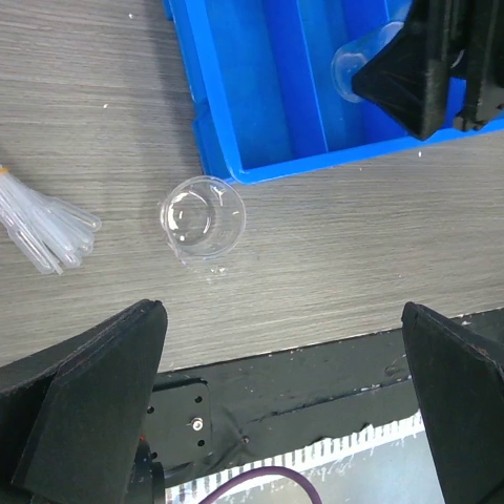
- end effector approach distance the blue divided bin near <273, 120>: 24.6 centimetres
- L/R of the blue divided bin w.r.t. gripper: Left
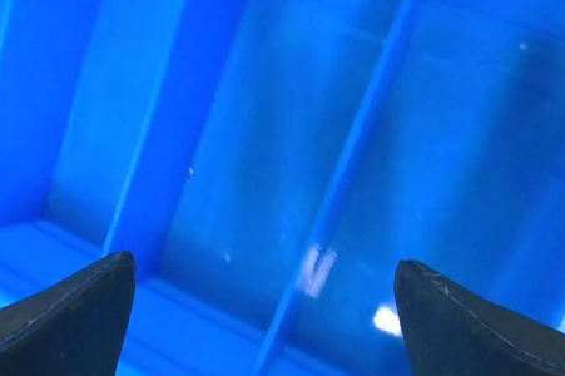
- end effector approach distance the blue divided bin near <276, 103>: 11.4 centimetres
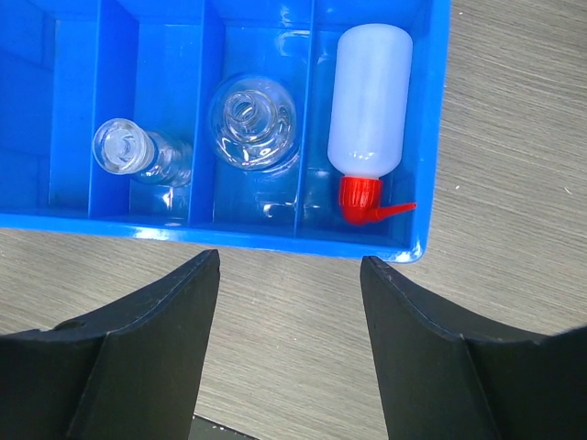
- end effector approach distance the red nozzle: 11.4 centimetres
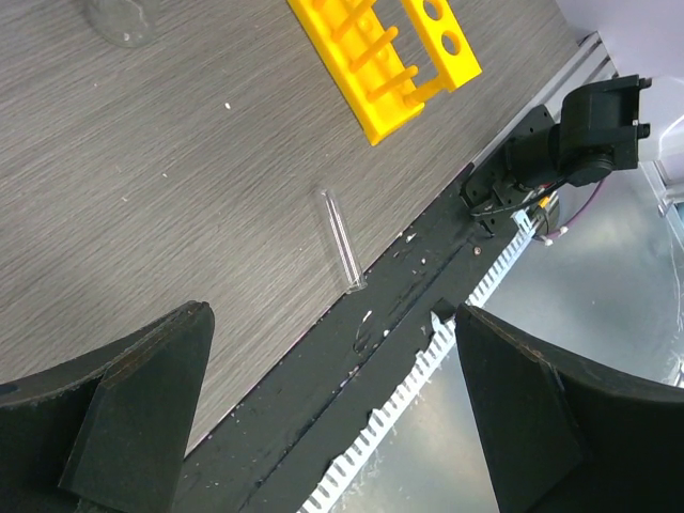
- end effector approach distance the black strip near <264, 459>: 1.1 centimetres
